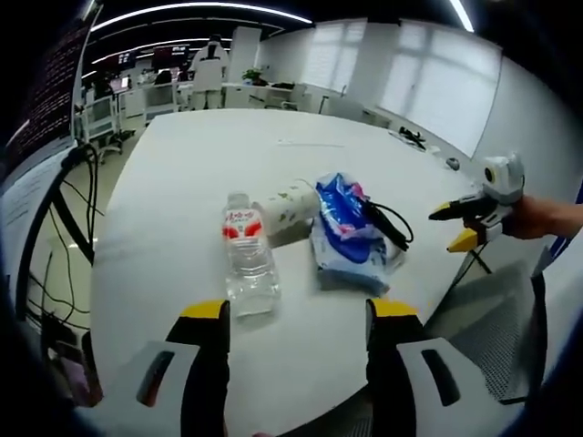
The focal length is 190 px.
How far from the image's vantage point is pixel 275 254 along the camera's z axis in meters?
0.26

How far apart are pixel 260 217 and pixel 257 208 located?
0.02 meters

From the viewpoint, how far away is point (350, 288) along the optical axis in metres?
0.24

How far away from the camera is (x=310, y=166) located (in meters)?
0.49

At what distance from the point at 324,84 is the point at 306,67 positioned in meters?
0.85

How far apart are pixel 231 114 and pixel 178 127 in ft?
0.96

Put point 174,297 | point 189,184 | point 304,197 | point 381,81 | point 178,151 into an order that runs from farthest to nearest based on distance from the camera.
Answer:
point 381,81, point 178,151, point 189,184, point 304,197, point 174,297

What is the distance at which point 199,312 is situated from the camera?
0.08 metres

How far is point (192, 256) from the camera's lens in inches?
8.78

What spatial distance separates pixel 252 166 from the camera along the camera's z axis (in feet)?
1.41

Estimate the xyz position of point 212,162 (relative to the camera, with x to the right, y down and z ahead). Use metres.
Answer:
(-0.199, -0.129, 0.409)

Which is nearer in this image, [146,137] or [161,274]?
[161,274]

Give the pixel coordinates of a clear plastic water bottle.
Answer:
(249,258)

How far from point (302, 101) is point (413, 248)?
3.24 m

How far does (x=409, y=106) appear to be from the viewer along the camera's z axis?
6.761ft

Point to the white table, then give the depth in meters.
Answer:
(182, 182), 0.333 meters

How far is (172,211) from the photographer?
27.1 centimetres

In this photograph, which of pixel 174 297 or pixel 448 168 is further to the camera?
pixel 448 168

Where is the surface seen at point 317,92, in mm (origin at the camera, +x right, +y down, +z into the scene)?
(360, -2295, 3001)
